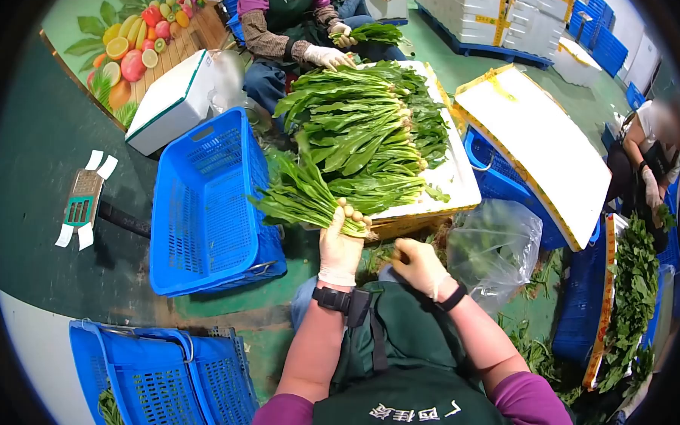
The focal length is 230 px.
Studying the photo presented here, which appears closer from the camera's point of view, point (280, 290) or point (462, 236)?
point (462, 236)

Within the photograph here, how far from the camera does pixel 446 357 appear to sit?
37.8 cm

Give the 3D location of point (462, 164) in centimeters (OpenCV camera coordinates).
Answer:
(31.5, -12.3, 53.1)

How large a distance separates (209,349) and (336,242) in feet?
1.980

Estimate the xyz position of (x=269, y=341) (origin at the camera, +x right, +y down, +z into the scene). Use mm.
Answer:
(-279, 503, 781)

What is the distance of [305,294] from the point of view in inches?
17.74

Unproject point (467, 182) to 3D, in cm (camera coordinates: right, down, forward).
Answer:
(31.4, -7.5, 50.9)

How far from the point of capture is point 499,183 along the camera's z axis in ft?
1.862

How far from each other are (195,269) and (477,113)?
1.091m

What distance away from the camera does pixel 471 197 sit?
48.8cm

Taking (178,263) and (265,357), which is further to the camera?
(265,357)

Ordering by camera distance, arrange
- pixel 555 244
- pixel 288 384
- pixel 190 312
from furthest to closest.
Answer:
1. pixel 190 312
2. pixel 555 244
3. pixel 288 384

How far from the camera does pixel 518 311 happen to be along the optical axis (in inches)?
25.55

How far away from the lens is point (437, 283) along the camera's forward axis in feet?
1.179

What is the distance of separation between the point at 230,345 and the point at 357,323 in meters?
0.649

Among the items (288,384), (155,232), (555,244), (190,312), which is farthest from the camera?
(190,312)

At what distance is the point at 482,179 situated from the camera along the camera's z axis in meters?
0.606

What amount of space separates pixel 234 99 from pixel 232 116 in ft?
0.755

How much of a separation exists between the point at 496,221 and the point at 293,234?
0.702 m

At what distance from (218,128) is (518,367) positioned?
1092 mm

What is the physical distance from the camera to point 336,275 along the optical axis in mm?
387

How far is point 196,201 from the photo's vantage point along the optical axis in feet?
2.850
